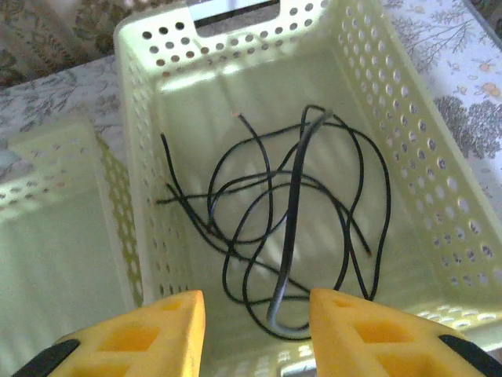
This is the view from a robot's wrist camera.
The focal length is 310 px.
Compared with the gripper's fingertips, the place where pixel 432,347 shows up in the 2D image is lower.
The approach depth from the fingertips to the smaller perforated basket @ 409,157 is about 16 cm.
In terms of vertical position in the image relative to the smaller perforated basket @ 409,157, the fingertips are further down.
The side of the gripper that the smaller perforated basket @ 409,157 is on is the right.
